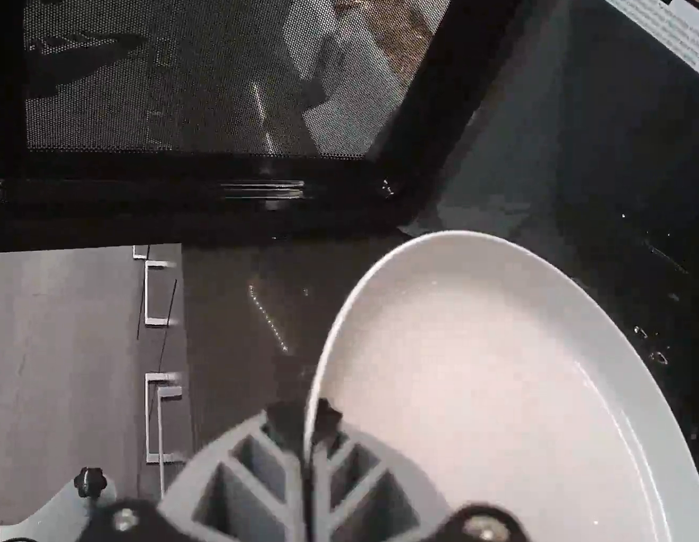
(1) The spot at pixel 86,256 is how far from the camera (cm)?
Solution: 138.4
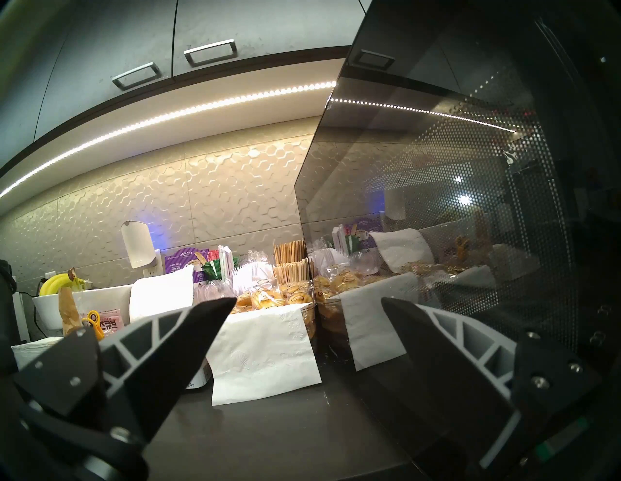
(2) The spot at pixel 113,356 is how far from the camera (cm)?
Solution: 5.9
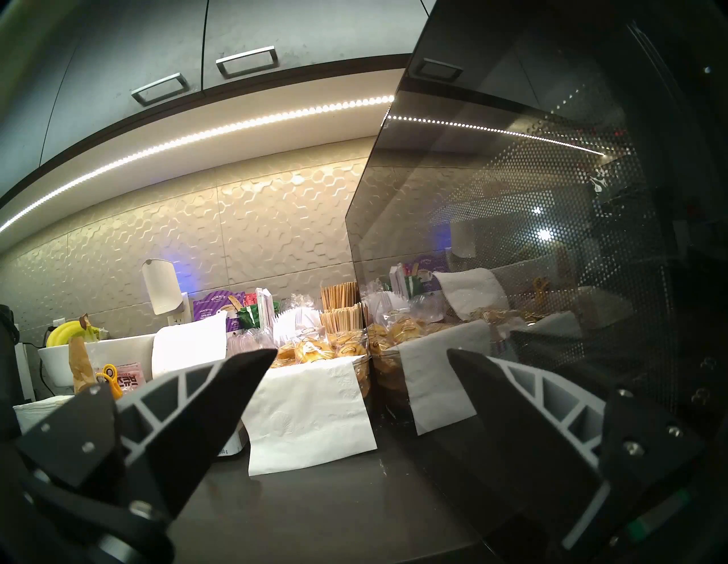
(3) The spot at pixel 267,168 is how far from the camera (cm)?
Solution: 78.5
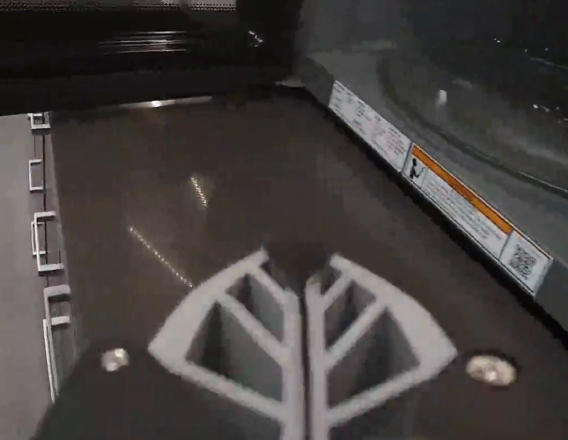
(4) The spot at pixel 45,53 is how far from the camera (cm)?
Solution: 37.9
